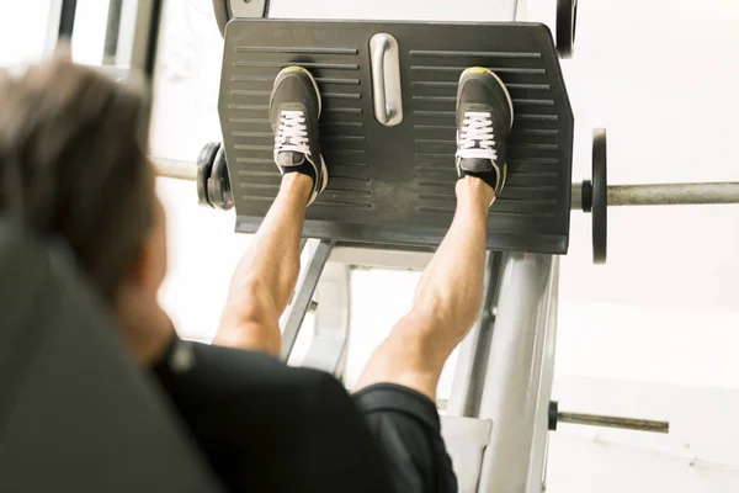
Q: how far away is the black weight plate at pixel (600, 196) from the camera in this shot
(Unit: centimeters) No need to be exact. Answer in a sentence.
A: Seen from the camera, the black weight plate at pixel (600, 196) lies at a depth of 253 centimetres.
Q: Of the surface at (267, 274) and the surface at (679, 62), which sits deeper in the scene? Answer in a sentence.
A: Seen from the camera, of the surface at (267, 274) and the surface at (679, 62) the further one is the surface at (679, 62).
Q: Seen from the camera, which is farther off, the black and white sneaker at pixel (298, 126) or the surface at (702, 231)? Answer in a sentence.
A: Between the black and white sneaker at pixel (298, 126) and the surface at (702, 231), the one lying at greater depth is the surface at (702, 231).
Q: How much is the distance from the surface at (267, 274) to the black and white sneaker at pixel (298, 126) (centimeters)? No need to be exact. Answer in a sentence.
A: In the real scene, the surface at (267, 274) and the black and white sneaker at pixel (298, 126) are separated by 32 centimetres, point to point.
